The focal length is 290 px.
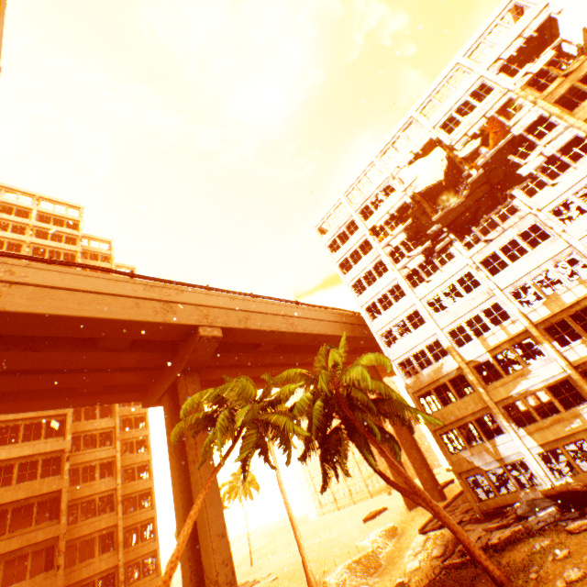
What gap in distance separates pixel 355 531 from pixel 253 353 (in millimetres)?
24852

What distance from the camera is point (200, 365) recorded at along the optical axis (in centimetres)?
2106

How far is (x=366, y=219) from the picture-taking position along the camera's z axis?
33.5 meters

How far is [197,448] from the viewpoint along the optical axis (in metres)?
18.1

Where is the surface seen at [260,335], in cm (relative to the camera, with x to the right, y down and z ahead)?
(-269, 336, 2361)

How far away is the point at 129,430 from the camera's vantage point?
37.4 metres

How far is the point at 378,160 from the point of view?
30281 mm

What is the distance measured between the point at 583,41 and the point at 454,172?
12623mm

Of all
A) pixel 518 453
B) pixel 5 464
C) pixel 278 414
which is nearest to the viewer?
pixel 278 414

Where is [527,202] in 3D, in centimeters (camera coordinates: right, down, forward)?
(1638, -638, 2052)

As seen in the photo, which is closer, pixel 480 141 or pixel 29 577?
pixel 29 577

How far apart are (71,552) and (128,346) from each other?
30.1 metres

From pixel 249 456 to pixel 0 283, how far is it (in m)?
14.0

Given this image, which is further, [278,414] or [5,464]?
[5,464]

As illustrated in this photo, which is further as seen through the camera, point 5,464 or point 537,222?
point 5,464

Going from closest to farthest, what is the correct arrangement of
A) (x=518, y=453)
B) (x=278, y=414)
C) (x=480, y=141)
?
(x=278, y=414)
(x=518, y=453)
(x=480, y=141)

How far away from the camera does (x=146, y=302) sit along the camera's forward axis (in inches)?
701

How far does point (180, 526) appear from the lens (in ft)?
59.3

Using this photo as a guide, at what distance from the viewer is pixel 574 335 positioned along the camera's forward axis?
3566 cm

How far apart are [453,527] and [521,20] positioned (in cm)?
3396

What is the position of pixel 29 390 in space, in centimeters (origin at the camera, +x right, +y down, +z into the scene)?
(-1772, 650, 1972)

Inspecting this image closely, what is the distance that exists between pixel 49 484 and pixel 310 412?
2195 cm

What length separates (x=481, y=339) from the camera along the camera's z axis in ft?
70.2
